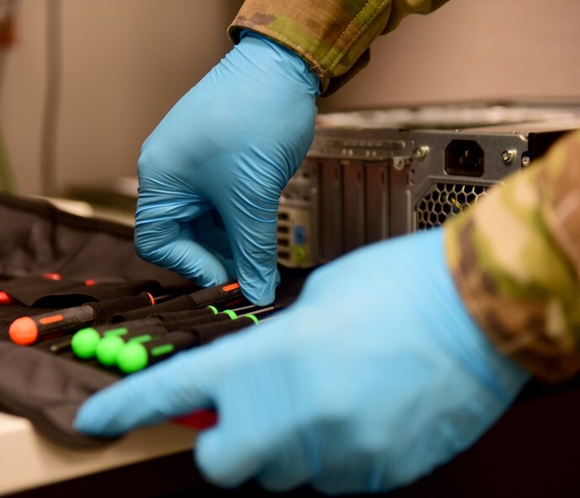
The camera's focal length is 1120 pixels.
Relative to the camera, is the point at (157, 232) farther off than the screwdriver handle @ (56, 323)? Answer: yes
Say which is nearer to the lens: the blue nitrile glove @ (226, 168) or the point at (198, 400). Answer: point at (198, 400)
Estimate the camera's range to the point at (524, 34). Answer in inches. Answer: 41.8
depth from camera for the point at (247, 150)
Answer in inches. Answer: 28.8
